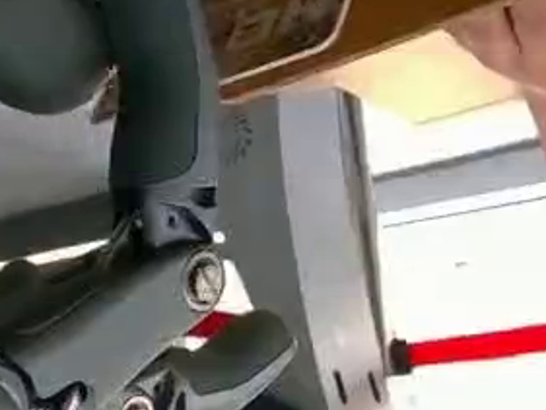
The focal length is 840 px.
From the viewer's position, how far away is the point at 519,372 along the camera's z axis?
3883 millimetres

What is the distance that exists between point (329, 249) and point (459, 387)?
108.79 inches

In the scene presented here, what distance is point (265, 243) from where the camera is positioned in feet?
4.500

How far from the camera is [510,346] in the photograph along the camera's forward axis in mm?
1608

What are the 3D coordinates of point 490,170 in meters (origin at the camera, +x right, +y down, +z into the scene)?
(0.873, -0.154, 3.634)

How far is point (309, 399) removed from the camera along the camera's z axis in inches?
50.74

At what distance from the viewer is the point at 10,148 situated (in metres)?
3.011

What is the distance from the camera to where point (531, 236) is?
13.127 ft

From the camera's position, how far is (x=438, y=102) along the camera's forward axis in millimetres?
641

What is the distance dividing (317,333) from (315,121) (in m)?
0.392

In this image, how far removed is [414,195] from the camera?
3788 mm

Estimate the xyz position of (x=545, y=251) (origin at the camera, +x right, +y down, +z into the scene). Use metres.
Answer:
(1.175, 0.192, 3.973)

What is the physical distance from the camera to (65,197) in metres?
3.709

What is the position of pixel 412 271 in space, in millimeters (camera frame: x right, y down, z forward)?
(654, 309, 4284)
